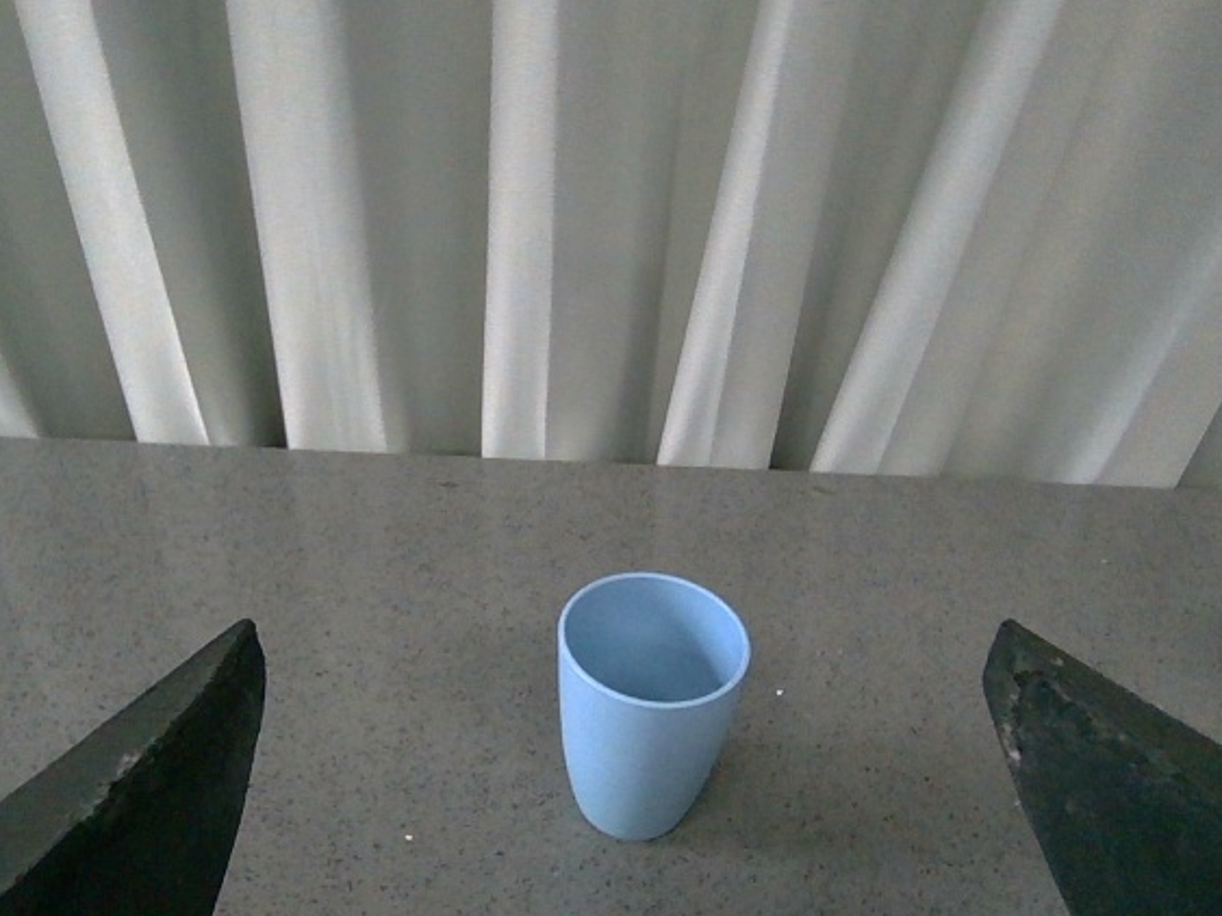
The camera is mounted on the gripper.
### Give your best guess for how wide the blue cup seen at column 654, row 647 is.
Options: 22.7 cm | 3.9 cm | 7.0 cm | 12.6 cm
7.0 cm

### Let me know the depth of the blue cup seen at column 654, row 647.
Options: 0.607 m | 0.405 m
0.405 m

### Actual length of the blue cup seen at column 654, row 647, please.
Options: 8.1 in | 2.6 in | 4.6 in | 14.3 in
4.6 in

